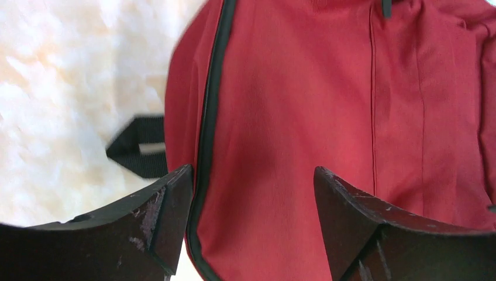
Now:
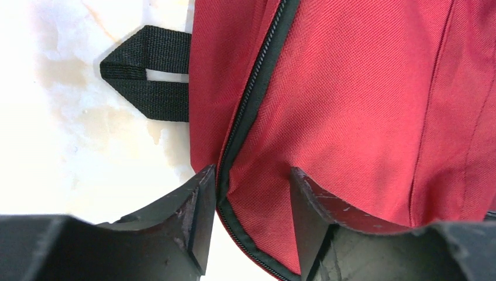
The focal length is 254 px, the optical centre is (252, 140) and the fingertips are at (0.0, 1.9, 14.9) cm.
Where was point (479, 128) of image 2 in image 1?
[426, 151]
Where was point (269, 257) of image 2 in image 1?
out of view
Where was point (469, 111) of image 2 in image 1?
[412, 138]
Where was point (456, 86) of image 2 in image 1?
[393, 120]
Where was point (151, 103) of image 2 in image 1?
[144, 167]
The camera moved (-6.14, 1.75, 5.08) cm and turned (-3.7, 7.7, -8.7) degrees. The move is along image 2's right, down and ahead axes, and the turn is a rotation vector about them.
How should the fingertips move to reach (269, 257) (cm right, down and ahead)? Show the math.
Same point in image 1: out of view, so can't triangulate
Depth ≈ 15.0 cm
Right of the camera = (x - centre x) * depth / focal length = (269 - 252) * 15.0 / 254 = 1.0 cm
Down from the camera = (y - centre y) * depth / focal length = (257 - 140) * 15.0 / 254 = 6.9 cm
Offset = (right, down, depth) - fingertips = (1.0, 6.9, 15.0) - (0.0, 1.9, 14.9) = (1.0, 5.0, 0.1) cm
Between the fingers? no
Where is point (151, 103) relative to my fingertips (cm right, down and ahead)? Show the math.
Same point in image 1: (144, 167)
Lens distortion: small
With the camera's turn undone = (144, 167) rotated by (3.7, -7.7, 8.7) degrees = (100, 131)
Shift in x = 100 - 151 = -51 px
Pixels from centre = 100 - 252 = -152 px
Depth = (focal length * move right - pixels from centre * move ahead) / shift = (254 * (-6.14) - (-152) * 5.08) / (-51) = (-1559.56 - (-772.16)) / (-51) = -787.4 / (-51) = 15.4 cm
Right of the camera = (x - centre x) * depth / focal length = (151 - 252) * 15.4 / 254 = -6.1 cm
Down from the camera = (y - centre y) * depth / focal length = (103 - 140) * 15.4 / 254 = -2.2 cm
Offset = (right, down, depth) - fingertips = (-6.1, -2.2, 15.4) - (0.0, 1.9, 14.9) = (-6.1, -4.1, 0.5) cm
Between the fingers? no
